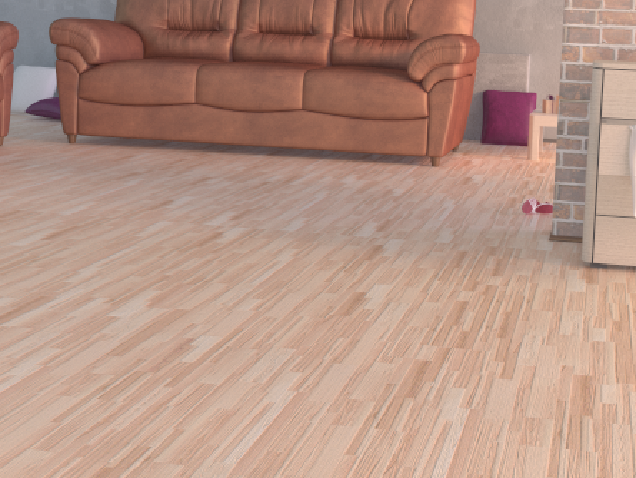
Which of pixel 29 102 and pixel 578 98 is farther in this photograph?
pixel 29 102

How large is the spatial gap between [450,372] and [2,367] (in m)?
0.90

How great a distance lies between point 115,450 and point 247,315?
97cm

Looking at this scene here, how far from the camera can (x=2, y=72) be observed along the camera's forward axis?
20.6 ft

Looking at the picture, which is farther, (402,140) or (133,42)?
(133,42)

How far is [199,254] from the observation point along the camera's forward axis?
3782 mm

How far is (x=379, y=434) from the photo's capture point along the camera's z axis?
2.23 meters

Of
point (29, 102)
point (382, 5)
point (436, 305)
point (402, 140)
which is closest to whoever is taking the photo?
point (436, 305)

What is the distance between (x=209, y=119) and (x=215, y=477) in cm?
456

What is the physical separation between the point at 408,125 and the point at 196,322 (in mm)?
3420

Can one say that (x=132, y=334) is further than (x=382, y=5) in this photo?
No

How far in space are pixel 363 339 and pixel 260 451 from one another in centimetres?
77

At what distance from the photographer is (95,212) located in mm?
4462

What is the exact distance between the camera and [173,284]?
3.36 metres

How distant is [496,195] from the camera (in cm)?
530

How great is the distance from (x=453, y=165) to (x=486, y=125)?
1.25 m

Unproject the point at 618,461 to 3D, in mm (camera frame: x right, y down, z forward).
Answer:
(498, 367, 2135)

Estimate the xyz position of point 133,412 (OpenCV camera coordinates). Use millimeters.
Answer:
(-327, 306, 2297)

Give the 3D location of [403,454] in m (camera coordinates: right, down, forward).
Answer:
(0.14, 0.35, 2.13)

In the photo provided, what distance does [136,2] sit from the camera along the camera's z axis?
7168 mm

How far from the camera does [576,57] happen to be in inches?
163

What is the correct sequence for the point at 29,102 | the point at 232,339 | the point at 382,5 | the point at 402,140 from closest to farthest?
1. the point at 232,339
2. the point at 402,140
3. the point at 382,5
4. the point at 29,102

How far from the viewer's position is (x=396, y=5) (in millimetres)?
6842
